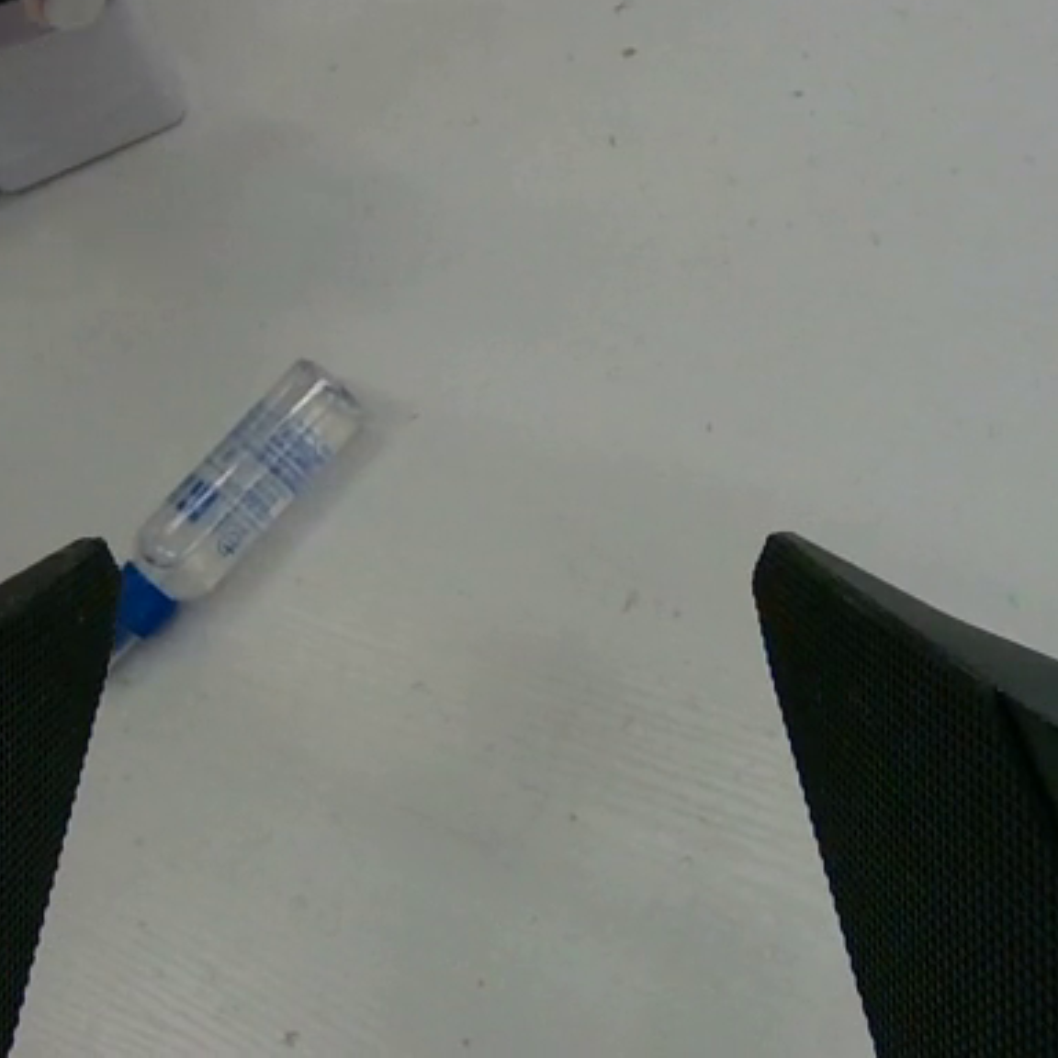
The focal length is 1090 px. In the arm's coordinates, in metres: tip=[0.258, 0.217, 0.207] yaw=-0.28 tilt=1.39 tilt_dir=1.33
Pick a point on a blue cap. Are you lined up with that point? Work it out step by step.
Blue cap: pixel (144, 604)
Spot straight below the gripper: (590, 791)
Gap right in the image ≈ -0.139 m
Gap up in the image ≈ 0.059 m
Image right, in the arm's axes = (cos(yaw), sin(yaw)) = (cos(-0.28), sin(-0.28)) = (0.961, -0.276)
Image up, in the arm's axes = (-sin(yaw), cos(yaw)) = (0.276, 0.961)
Move = gap right × image right + gap up × image up = -0.139 × (0.961, -0.276) + 0.059 × (0.276, 0.961) = (-0.117, 0.095) m
Goal = tip + move = (0.258, 0.217) + (-0.117, 0.095) = (0.141, 0.312) m
Distance to move = √((-0.117)² + 0.095²) = 0.151 m
Lined up (within 0.02 m)? 0.151 ≥ 0.02, so no
